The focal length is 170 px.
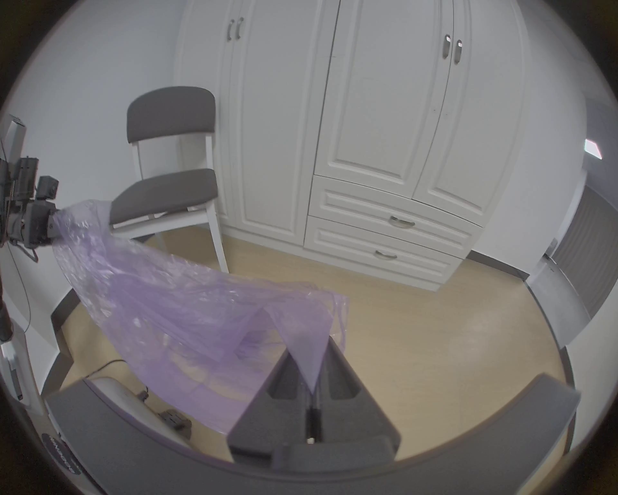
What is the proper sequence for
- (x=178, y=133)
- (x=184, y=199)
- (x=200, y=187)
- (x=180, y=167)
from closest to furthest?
(x=184, y=199) → (x=200, y=187) → (x=178, y=133) → (x=180, y=167)

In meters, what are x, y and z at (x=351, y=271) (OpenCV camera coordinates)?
(0.228, 0.125, 0.874)

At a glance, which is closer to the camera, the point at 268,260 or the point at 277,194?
the point at 277,194

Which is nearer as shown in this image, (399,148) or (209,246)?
(399,148)

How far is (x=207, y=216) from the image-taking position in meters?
0.444

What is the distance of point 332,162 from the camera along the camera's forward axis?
0.582 metres

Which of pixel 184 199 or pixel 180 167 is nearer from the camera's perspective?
pixel 184 199

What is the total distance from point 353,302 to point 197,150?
1049 millimetres

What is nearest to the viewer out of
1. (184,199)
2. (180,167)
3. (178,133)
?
(184,199)

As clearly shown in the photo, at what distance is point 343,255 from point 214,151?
807mm

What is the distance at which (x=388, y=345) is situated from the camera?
1.831ft

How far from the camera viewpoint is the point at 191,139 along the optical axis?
0.632 metres

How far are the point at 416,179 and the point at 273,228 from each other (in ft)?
2.199

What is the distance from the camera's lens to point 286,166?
0.634m

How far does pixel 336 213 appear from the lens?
0.697 meters

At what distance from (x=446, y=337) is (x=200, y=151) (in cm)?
148.3

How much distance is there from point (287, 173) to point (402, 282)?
0.791 metres

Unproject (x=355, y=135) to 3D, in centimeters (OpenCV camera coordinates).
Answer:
(16.3, -39.3, 50.5)

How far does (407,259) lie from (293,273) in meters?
0.561

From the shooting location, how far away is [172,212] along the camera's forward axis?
390 millimetres

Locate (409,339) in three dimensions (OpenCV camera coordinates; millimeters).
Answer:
(424, 382, 581)

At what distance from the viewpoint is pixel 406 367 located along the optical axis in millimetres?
488

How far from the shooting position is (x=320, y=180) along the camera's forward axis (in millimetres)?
633
